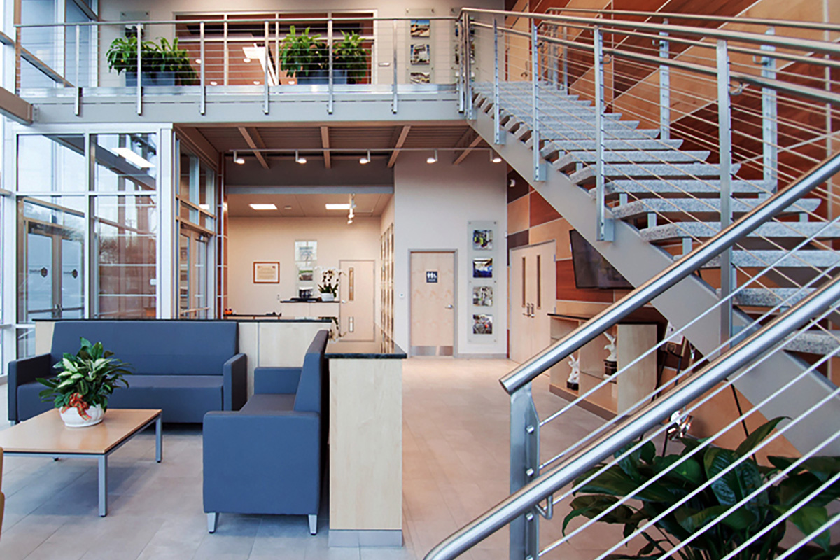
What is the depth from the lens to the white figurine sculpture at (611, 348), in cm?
523.4
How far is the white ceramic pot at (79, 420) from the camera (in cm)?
334.8
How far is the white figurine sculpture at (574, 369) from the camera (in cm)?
601.4
